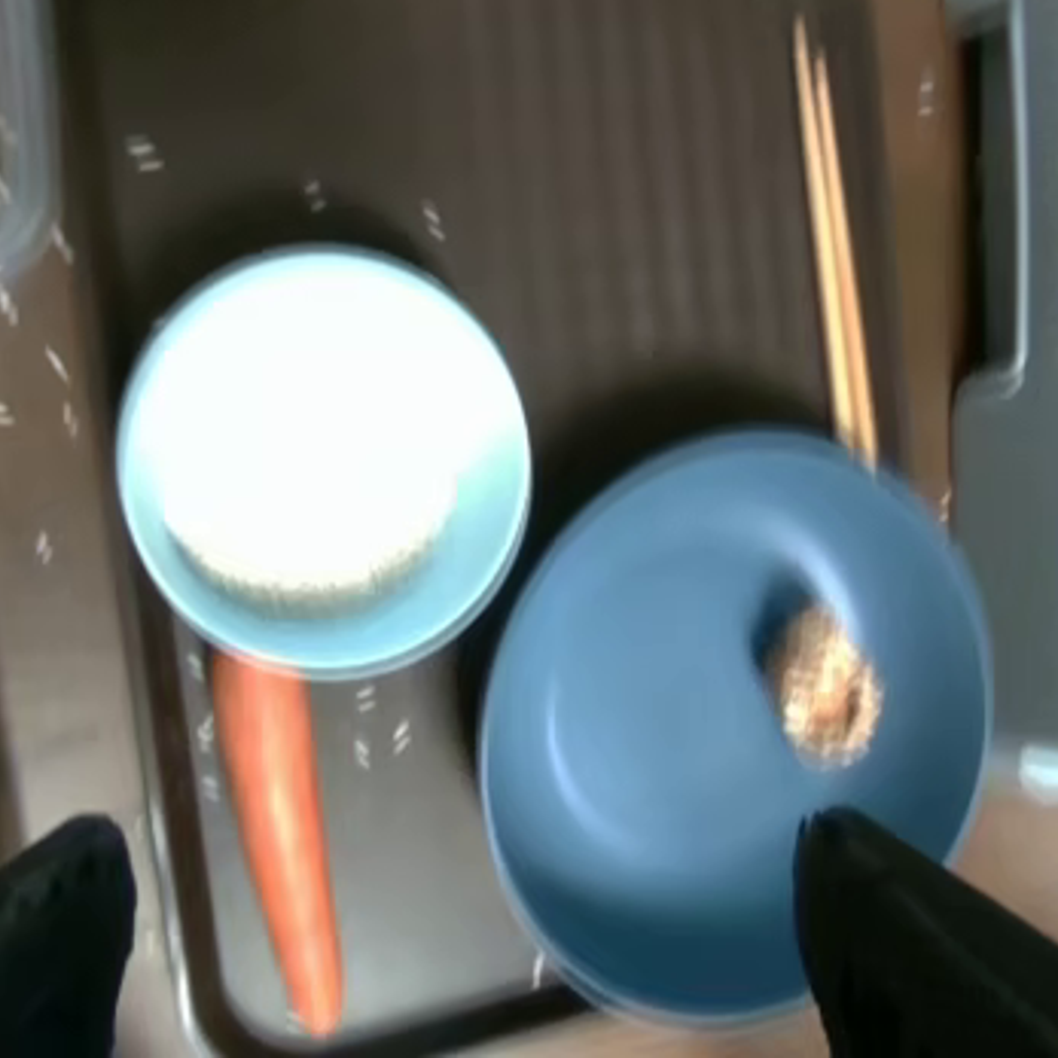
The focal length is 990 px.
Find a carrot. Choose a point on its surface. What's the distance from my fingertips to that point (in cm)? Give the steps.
Where the fingertips would meet: pixel (455, 861), depth ≈ 9.5 cm
Carrot: pixel (257, 693), depth ≈ 30.1 cm
Ahead = object depth − fingertip depth = 30.1 − 9.5 = 20.6 cm
Right of the fingertips ≈ -6.2 cm
Down from the fingertips ≈ 2.2 cm
Straight-line distance = √(ahead² + right² + down²) = √(20.6² + (-6.2)² + 2.2²) = 21.6 cm
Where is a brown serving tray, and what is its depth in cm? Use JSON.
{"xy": [501, 117], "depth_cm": 34.5}
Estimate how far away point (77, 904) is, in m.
0.082
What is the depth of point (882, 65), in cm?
39.3
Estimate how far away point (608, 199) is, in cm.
35.9
